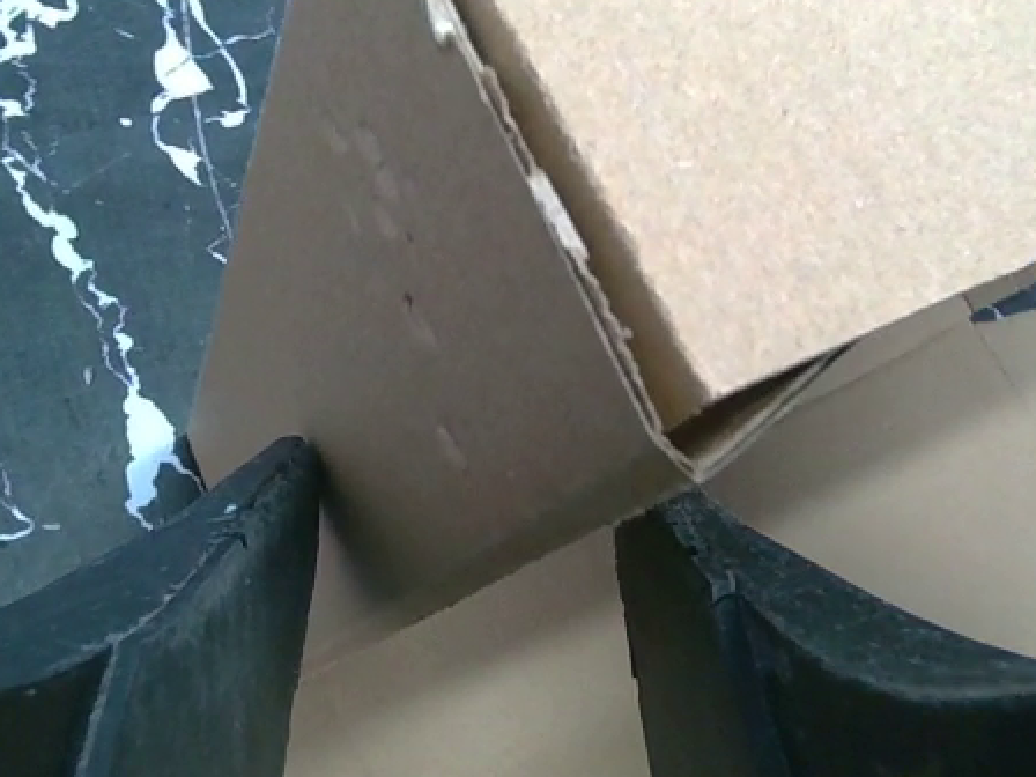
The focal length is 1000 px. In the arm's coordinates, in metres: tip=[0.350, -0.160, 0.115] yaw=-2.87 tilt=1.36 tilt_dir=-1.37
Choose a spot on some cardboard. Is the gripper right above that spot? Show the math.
Cardboard: at (759, 52)
Going straight down, the gripper lands at: (463, 468)
Error right in the image ≈ -0.002 m
Error up in the image ≈ 0.008 m
Image right, in the arm's axes = (cos(yaw), sin(yaw)) = (cos(-2.87), sin(-2.87)) = (-0.963, -0.268)
Image up, in the arm's axes = (-sin(yaw), cos(yaw)) = (0.268, -0.963)
Move = error right × image right + error up × image up = -0.002 × (-0.963, -0.268) + 0.008 × (0.268, -0.963) = (0.004, -0.007) m
Target = tip + move = (0.350, -0.160) + (0.004, -0.007) = (0.354, -0.167) m
Length of the move = √(0.004² + (-0.007)²) = 0.008 m
Lined up (within 0.02 m)? 0.008 < 0.02, so yes
